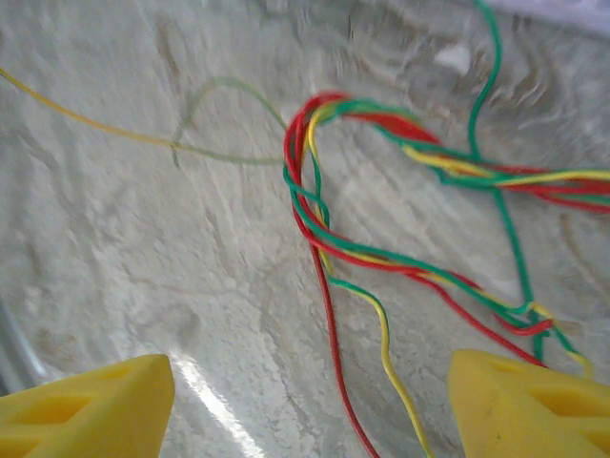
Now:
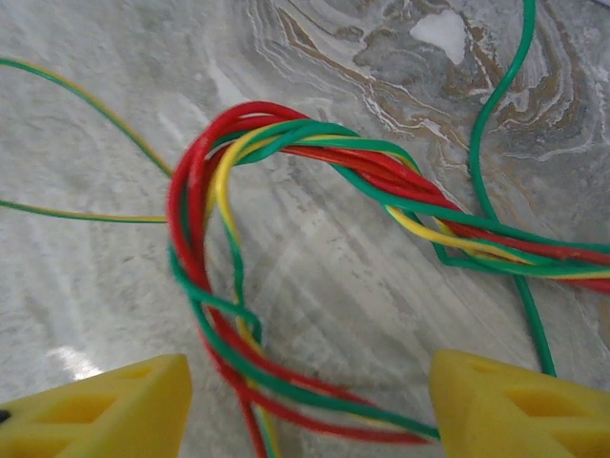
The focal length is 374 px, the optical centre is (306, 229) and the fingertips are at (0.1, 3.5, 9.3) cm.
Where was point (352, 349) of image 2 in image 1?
[385, 240]
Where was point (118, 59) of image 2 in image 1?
[261, 87]
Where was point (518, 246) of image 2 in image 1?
[485, 166]
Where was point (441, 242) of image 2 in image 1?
[437, 166]
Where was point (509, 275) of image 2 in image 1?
[489, 193]
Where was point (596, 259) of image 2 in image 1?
[535, 170]
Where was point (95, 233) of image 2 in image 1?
[243, 176]
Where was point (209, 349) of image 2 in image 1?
[296, 216]
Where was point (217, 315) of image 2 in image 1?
[304, 200]
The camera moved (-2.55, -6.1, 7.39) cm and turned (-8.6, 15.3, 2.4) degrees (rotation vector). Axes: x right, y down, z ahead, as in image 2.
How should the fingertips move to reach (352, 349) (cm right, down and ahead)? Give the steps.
In image 1: (385, 240)
Lens distortion: small
Corrected for the turn = (385, 240) rotated by (8.6, -15.3, -2.4) degrees = (283, 182)
Disparity in y = 182 - 349 = -167 px
Pixels from centre = 182 - 229 = -47 px
Depth = (focal length * move down - pixels from centre * move ahead) / disparity = (374 * (-6.1) - (-47) * 7.39) / (-167) = (-2281.4 - (-347.33)) / (-167) = -1934.07 / (-167) = 11.6 cm
Right of the camera = (x - centre x) * depth / focal length = (352 - 306) * 11.6 / 374 = 1.4 cm
Down from the camera = (y - centre y) * depth / focal length = (349 - 229) * 11.6 / 374 = 3.7 cm
From the fingertips = (right, down, depth) - fingertips = (1.4, 3.7, 11.6) - (0.1, 3.5, 9.3) = (1.3, 0.2, 2.3) cm
Would the fingertips close on that exact spot? no
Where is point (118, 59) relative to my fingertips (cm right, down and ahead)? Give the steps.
In image 1: (261, 87)
Lens distortion: small
Corrected for the turn = (261, 87) rotated by (8.6, -15.3, -2.4) degrees = (137, 8)
Disparity in y = 8 - 59 = -51 px
Pixels from centre = 8 - 229 = -221 px
Depth = (focal length * move down - pixels from centre * move ahead) / disparity = (374 * (-6.1) - (-221) * 7.39) / (-51) = (-2281.4 - (-1633.19)) / (-51) = -648.21 / (-51) = 12.7 cm
Right of the camera = (x - centre x) * depth / focal length = (118 - 306) * 12.7 / 374 = -6.4 cm
Down from the camera = (y - centre y) * depth / focal length = (59 - 229) * 12.7 / 374 = -5.8 cm
From the fingertips = (right, down, depth) - fingertips = (-6.4, -5.8, 12.7) - (0.1, 3.5, 9.3) = (-6.5, -9.3, 3.4) cm
Would the fingertips close on that exact spot? no
